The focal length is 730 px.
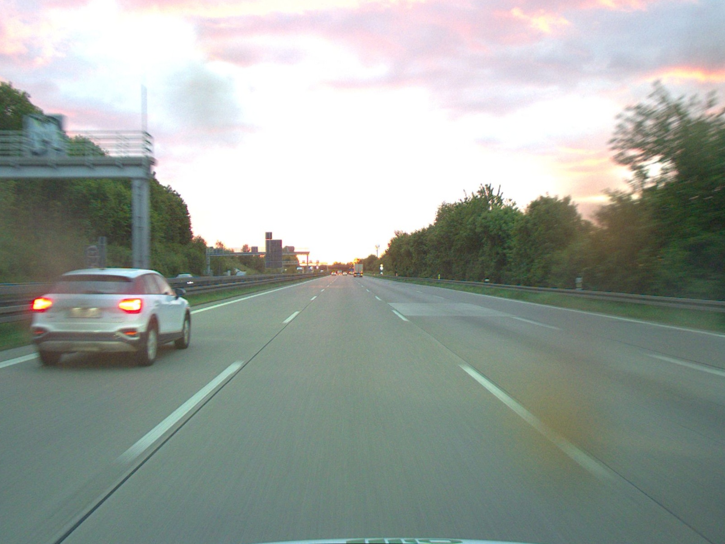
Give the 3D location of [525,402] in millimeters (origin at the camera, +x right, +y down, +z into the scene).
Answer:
(1907, 1448, 8531)

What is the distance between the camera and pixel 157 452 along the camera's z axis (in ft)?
19.9

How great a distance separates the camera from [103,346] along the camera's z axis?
9292 mm

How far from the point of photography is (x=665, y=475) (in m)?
5.55

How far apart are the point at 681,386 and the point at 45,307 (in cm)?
821

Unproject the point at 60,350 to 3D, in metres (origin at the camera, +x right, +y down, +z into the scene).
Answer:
(-3.55, 0.88, 8.62)

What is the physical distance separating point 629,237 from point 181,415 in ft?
112

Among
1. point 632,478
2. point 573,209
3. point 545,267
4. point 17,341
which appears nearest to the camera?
point 632,478

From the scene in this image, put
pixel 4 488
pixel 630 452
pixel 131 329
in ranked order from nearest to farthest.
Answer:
pixel 4 488, pixel 630 452, pixel 131 329

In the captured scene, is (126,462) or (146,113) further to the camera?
(146,113)

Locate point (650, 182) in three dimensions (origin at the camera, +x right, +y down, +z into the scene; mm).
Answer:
(14404, -4255, 36436)

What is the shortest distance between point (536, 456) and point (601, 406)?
102 inches

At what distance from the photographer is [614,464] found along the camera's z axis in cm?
582

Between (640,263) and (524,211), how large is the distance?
85.6 ft

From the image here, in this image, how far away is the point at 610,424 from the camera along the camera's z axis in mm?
7316

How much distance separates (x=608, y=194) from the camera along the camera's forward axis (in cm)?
4023

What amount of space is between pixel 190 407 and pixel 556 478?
4298 millimetres

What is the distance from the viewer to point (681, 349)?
14688 millimetres

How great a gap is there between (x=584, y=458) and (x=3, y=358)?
654 centimetres

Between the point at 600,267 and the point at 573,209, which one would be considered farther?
the point at 573,209

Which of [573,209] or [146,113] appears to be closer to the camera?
[146,113]

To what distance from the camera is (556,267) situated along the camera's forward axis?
150 feet

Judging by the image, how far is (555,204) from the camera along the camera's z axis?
5318 cm
